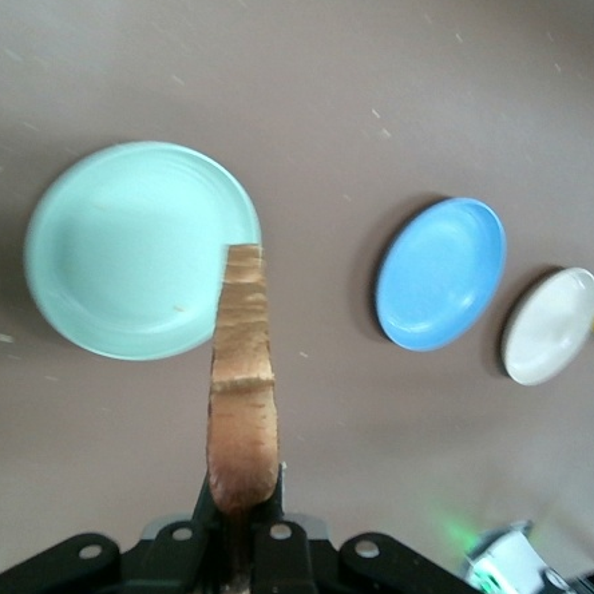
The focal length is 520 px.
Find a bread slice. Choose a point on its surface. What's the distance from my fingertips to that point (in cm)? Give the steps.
Where the fingertips would meet: pixel (243, 492), depth: about 16.4 cm
Bread slice: pixel (242, 414), depth: about 13.1 cm
Forward = object depth - fingertip depth = 13.1 - 16.4 = -3.3 cm
Right of the fingertips: about 0.2 cm
Down from the fingertips: about -3.2 cm
Straight-line distance = sqrt(forward^2 + right^2 + down^2) = sqrt((-3.3)^2 + 0.2^2 + (-3.2)^2) = 4.6 cm
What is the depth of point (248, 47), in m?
0.438
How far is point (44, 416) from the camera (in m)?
0.492
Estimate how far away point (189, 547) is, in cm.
11.2
